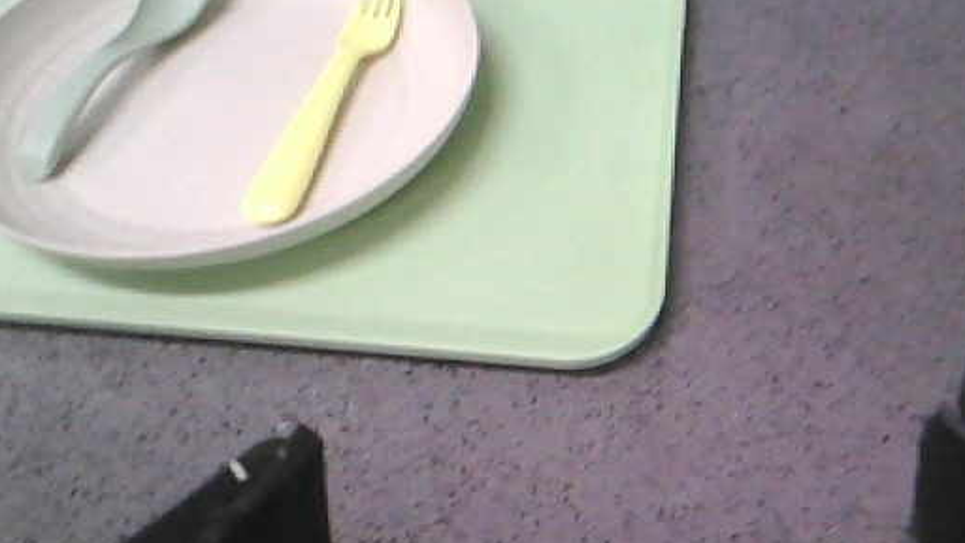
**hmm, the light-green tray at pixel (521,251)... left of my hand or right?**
left

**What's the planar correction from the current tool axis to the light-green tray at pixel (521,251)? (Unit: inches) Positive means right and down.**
-1.3, 2.4

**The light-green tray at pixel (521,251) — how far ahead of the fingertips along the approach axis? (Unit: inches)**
9.6

